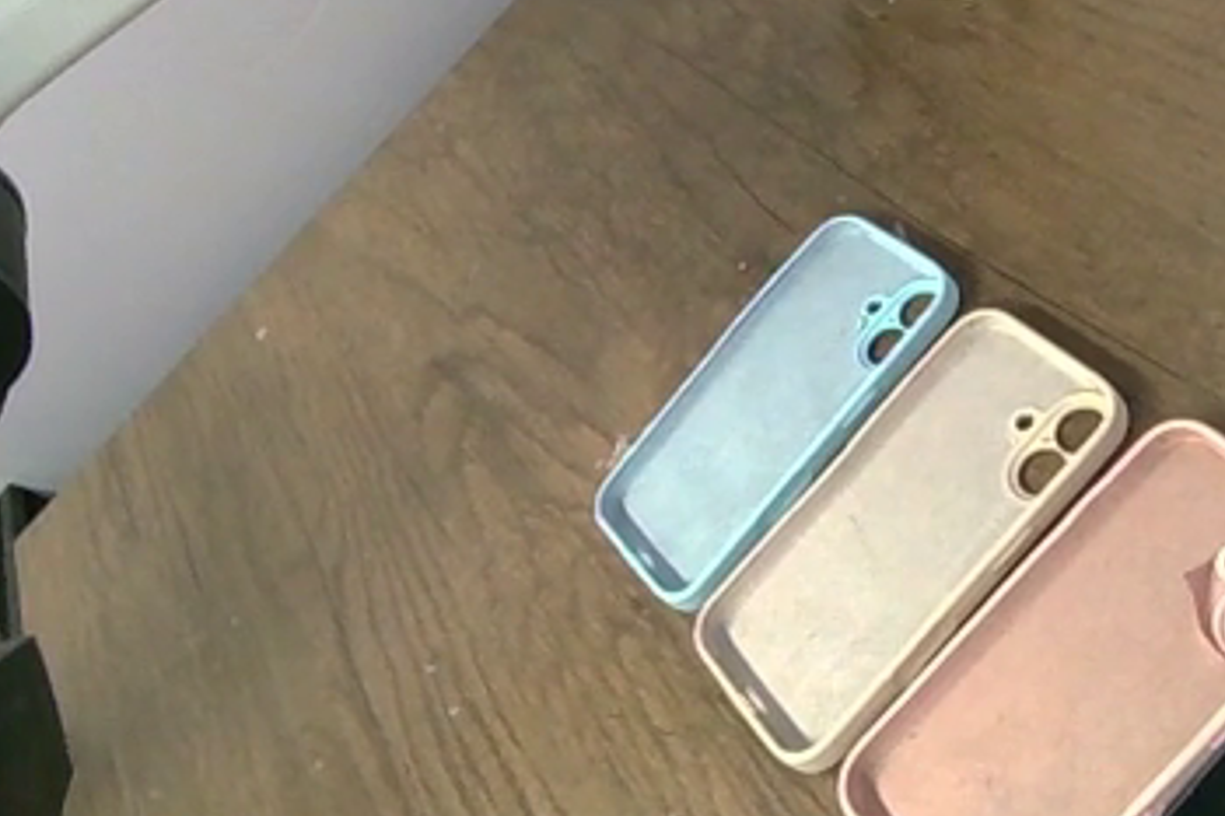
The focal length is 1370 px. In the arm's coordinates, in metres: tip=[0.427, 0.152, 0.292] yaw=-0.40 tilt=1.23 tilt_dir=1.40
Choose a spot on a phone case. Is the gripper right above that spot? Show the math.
Phone case: pixel (1121, 660)
Going straight down, the gripper lands: below the image
Gap right in the image: about -0.050 m
Gap up in the image: about 0.129 m
Image right, in the arm's axes = (cos(yaw), sin(yaw)) = (cos(-0.40), sin(-0.40)) = (0.921, -0.389)
Image up, in the arm's axes = (-sin(yaw), cos(yaw)) = (0.389, 0.921)
Move = gap right * image right + gap up * image up = -0.050 * (0.921, -0.389) + 0.129 * (0.389, 0.921) = (0.004, 0.138) m
Target = tip + move = (0.427, 0.152) + (0.004, 0.138) = (0.431, 0.290) m
Distance to move = sqrt(0.004^2 + 0.138^2) = 0.138 m
Lined up (within 0.02 m)? 0.138 >= 0.02, so no
